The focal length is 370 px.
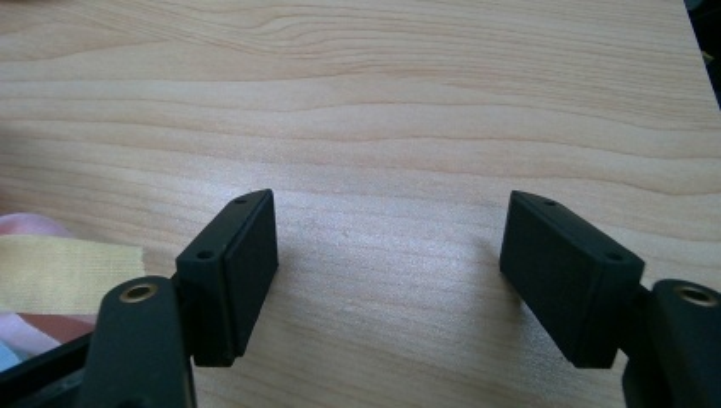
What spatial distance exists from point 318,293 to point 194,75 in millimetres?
98

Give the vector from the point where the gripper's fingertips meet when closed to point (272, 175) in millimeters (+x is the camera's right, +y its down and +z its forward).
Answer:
(-37, -15, 6)

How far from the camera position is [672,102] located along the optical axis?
134mm

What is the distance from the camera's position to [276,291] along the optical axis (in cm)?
10.1

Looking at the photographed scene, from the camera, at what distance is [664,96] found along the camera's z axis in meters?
0.14

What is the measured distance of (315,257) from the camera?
0.345ft

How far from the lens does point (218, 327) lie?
6.3 cm

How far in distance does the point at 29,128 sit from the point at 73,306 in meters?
0.08

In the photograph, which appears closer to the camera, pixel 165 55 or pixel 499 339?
pixel 499 339

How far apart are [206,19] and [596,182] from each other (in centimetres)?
16.3

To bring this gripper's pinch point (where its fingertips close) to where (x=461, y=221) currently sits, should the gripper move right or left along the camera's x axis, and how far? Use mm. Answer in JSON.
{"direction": "right", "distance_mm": 22}

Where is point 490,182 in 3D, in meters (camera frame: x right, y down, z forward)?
(0.041, -0.007, 0.117)

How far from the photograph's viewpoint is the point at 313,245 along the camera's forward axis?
107 mm

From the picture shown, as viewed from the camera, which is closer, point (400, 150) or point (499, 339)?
point (499, 339)

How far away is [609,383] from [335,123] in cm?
10.7

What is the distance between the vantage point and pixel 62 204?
0.372 feet

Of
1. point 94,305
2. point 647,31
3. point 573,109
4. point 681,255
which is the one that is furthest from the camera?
point 647,31

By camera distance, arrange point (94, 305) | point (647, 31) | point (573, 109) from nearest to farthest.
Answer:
point (94, 305) → point (573, 109) → point (647, 31)

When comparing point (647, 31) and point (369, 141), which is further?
point (647, 31)

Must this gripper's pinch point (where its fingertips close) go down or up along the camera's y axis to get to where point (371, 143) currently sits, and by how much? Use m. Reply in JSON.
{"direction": "up", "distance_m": 0.027}

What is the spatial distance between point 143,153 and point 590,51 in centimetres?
17.2

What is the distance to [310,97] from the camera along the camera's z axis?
13.5 cm

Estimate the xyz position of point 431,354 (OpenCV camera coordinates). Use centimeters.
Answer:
(1.8, 3.8, 9.3)

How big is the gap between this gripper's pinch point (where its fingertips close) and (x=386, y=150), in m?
0.03

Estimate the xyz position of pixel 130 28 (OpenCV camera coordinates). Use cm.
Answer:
(-9.7, -7.4, 15.4)

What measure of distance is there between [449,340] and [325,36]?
124mm

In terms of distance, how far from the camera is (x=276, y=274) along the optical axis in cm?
10.4
